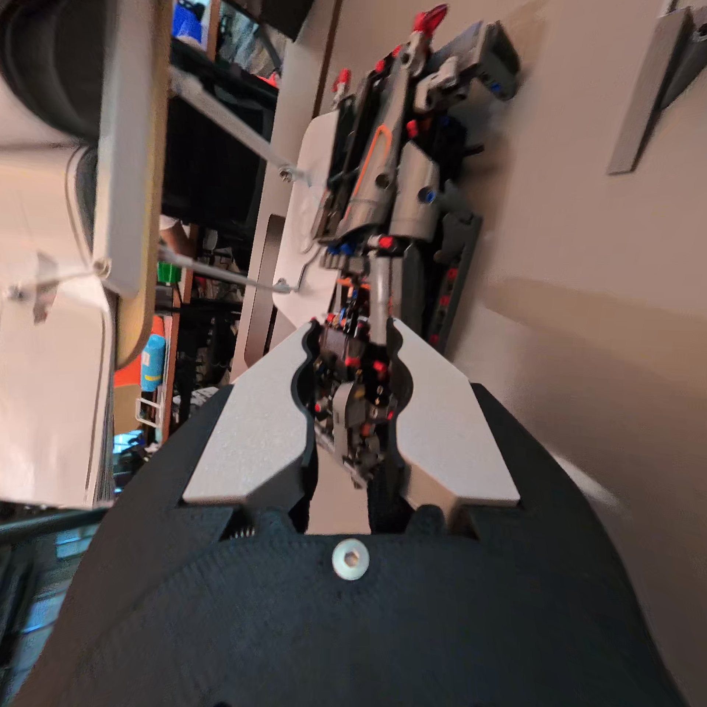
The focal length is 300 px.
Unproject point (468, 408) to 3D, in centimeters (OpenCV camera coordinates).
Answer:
(3.3, 1.5, 8.4)

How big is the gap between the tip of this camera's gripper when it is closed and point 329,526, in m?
0.225

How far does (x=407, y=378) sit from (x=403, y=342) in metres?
0.021

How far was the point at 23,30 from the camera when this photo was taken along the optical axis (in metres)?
0.156

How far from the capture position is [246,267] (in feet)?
6.812

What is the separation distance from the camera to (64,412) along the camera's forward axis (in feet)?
0.691

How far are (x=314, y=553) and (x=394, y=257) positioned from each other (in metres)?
0.144

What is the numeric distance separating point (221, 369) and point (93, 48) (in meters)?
2.140

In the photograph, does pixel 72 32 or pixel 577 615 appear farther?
pixel 72 32

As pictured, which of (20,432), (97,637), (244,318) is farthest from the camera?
(244,318)

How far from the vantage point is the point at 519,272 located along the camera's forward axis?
0.151 meters

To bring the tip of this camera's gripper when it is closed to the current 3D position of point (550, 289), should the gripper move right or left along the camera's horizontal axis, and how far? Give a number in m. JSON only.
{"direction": "right", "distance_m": 0.092}

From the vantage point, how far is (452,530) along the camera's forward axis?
65mm

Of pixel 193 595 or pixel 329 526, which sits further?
pixel 329 526

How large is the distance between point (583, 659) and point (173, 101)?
122.6cm

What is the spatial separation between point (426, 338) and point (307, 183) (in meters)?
0.264

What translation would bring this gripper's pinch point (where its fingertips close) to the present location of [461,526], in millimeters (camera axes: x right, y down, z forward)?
(22, 52, -90)

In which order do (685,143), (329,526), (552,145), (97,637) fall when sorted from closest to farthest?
1. (97,637)
2. (685,143)
3. (552,145)
4. (329,526)

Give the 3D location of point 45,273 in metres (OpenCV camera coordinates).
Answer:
(-0.218, -0.056, 0.209)

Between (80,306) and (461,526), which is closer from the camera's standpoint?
(461,526)

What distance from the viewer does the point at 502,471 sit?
67mm

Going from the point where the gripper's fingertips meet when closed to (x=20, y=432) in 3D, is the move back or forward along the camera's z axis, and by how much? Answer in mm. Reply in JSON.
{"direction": "forward", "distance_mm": 61}

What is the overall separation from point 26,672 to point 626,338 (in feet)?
25.591

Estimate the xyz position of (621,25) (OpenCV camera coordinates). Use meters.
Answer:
(0.110, -0.134, 0.121)

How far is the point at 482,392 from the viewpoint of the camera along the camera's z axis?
0.090m

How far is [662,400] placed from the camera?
0.107 meters

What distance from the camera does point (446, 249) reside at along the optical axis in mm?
165
